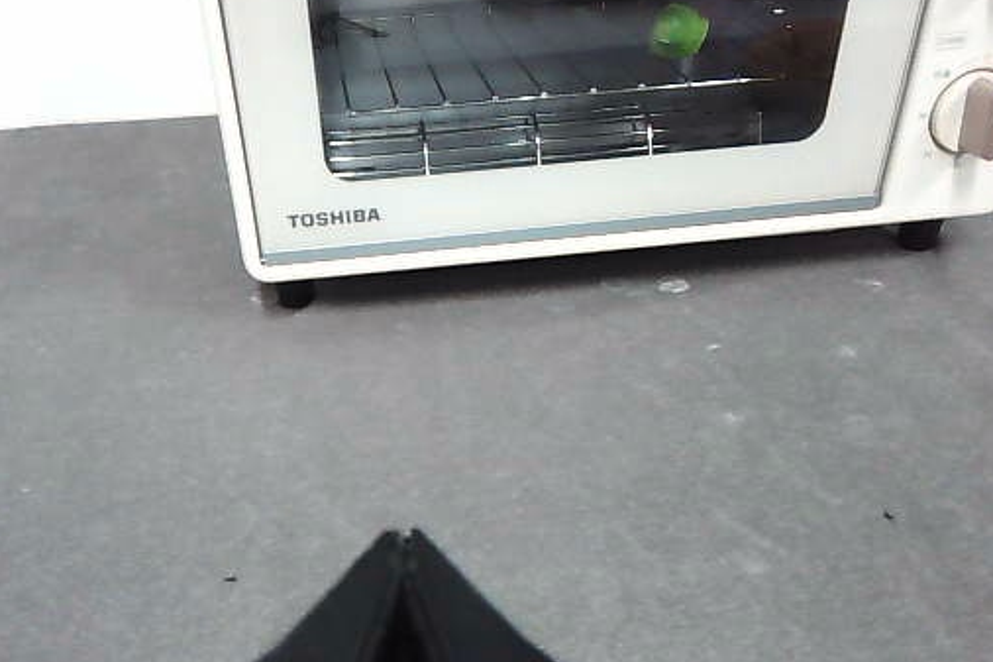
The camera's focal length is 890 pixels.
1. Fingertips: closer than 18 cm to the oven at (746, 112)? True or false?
False.
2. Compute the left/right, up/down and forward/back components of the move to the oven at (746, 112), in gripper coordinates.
15.2 cm right, 4.3 cm up, 30.9 cm forward.
